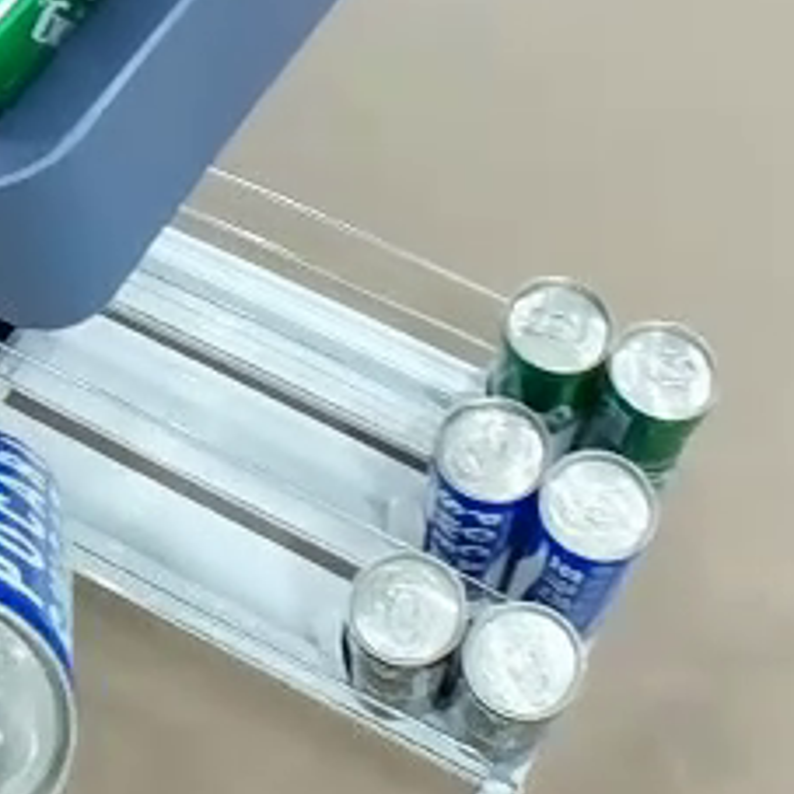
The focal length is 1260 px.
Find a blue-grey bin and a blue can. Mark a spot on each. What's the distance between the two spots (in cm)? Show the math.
Blue-grey bin: at (26, 222), depth ~ 39.5 cm
Blue can: at (491, 449), depth ~ 54.5 cm
Difference across the image ~ 18.6 cm
Depth difference = 54.5 - 39.5 = 15.0 cm
Total distance = sqrt(difference across the image**2 + depth difference**2) = sqrt(18.6**2 + 15.0**2) = 23.9 cm
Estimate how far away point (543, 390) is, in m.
0.57
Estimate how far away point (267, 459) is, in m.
0.70
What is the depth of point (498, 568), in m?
0.61
